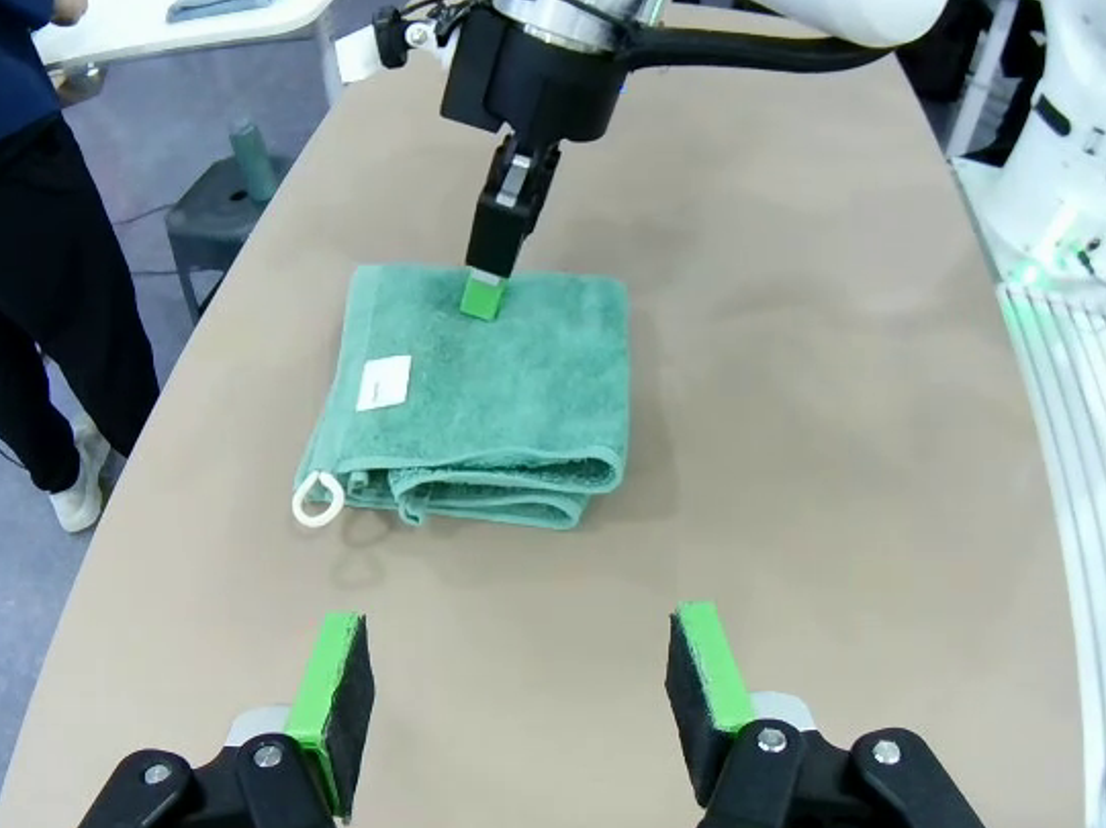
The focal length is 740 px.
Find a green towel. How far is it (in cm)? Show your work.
Pixel: (510, 430)
Edges: (330, 390), (628, 406)
Span in the image = sqrt((628 - 330)^2 + (406 - 390)^2) = 298 px
Actual span ≈ 17.4 cm
Depth = focal length * actual span / span in the image = 740 * 17.4 / 298 = 43.2 cm
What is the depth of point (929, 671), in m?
0.341
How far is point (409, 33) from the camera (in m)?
0.360
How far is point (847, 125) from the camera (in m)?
0.623
